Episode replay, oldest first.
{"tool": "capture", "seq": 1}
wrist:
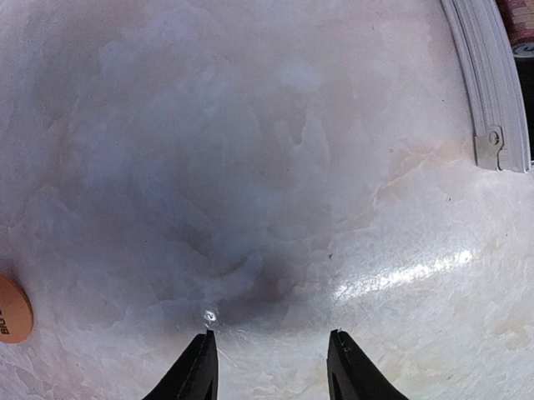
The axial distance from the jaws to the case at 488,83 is 39 mm.
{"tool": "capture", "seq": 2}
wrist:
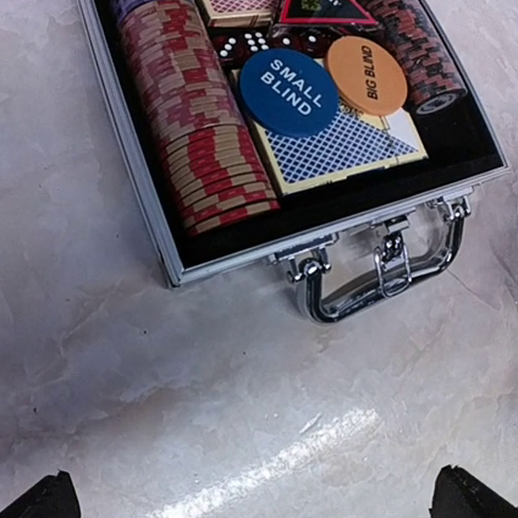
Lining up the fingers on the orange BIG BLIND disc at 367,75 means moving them 61 mm to the right and 98 mm up.
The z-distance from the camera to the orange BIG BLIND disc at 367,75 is 197 mm.
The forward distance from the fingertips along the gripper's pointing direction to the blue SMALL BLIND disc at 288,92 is 141 mm.
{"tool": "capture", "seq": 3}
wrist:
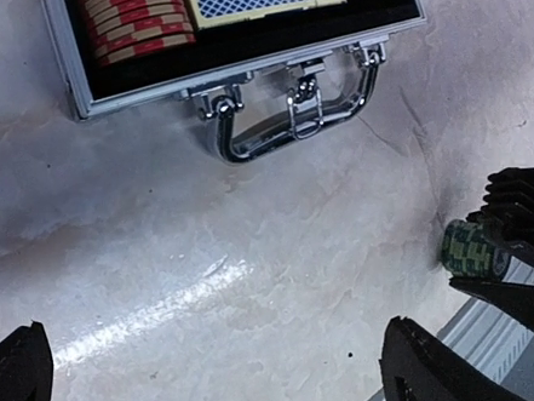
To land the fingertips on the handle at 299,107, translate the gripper 42 mm to the right, 13 mm up and 124 mm forward.
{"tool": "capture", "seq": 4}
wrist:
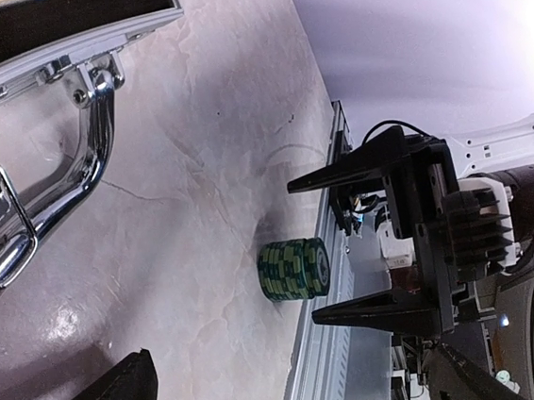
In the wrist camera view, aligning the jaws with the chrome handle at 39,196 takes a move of 72 mm to the left and 55 mm up.
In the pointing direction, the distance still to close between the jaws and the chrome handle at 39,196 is 9 mm.
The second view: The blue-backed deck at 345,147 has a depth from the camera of 193 mm.
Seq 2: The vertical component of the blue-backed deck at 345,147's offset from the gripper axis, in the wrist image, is 62 mm up.
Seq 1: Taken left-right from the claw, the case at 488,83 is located 89 mm to the right.
